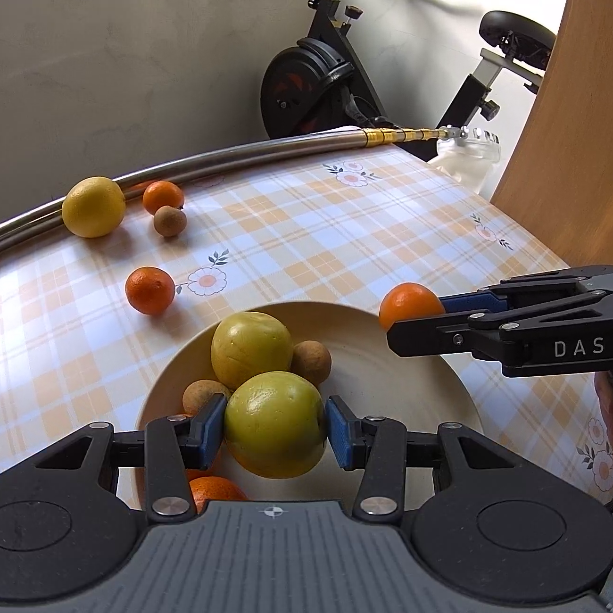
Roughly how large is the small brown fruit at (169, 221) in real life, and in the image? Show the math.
Actual size ≈ 2.7 cm
Edge pixels: (165, 237), (173, 207)
Apparent size = √((173 − 165)² + (237 − 207)²) = 31 px
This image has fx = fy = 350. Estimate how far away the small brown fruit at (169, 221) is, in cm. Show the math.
Depth = focal length × actual size / apparent size = 350 × 2.7 / 31 = 30.5 cm
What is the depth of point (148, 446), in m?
0.084
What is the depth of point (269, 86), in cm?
115.9
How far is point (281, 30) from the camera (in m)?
1.114
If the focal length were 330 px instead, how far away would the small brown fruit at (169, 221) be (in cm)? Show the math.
Depth = focal length × actual size / apparent size = 330 × 2.7 / 31 = 28.7 cm
